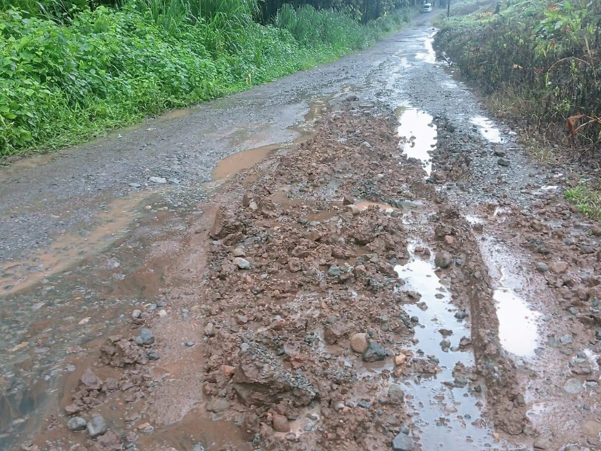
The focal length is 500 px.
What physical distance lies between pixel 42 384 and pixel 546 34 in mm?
10136

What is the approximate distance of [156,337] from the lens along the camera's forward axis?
2.79 metres

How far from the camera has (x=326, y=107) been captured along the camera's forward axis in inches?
331

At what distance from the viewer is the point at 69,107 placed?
21.5 ft

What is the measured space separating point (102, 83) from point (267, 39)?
6.90 m

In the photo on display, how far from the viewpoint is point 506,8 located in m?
20.5

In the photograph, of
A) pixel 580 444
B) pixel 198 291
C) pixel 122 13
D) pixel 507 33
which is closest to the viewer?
pixel 580 444

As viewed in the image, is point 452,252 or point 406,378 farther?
point 452,252

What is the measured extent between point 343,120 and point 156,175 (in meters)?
3.16

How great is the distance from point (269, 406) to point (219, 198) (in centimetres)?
264

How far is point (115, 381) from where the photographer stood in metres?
2.45

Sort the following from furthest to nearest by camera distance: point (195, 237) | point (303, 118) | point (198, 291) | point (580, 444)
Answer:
point (303, 118) → point (195, 237) → point (198, 291) → point (580, 444)

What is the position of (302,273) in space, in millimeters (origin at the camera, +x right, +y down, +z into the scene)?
(14, 321, 3397)

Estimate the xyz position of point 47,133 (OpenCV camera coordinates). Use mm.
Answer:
(-2938, -1073, 5916)

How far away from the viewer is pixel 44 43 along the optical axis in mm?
6546

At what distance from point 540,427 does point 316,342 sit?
3.80ft

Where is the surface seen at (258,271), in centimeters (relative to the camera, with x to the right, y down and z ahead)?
(-28, 31, 344)

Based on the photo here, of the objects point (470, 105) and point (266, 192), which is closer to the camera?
point (266, 192)

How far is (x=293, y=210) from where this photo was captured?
173 inches

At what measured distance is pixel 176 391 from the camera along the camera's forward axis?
244 centimetres

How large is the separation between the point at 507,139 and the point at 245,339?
16.7ft

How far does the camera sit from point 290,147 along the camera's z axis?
20.2 feet

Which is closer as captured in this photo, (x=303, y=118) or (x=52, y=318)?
(x=52, y=318)
